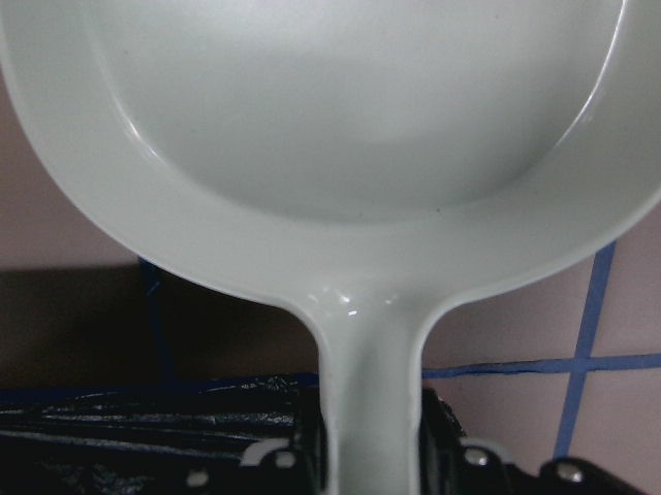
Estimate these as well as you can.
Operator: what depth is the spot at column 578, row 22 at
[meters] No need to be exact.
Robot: 0.18 meters.
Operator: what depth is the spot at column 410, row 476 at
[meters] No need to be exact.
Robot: 0.13 meters.
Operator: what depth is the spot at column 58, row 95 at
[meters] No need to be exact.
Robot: 0.16 meters.
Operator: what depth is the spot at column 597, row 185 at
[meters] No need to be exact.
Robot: 0.16 meters.
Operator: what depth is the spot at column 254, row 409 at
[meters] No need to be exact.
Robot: 0.25 meters.
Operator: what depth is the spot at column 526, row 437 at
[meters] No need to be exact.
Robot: 0.30 meters.
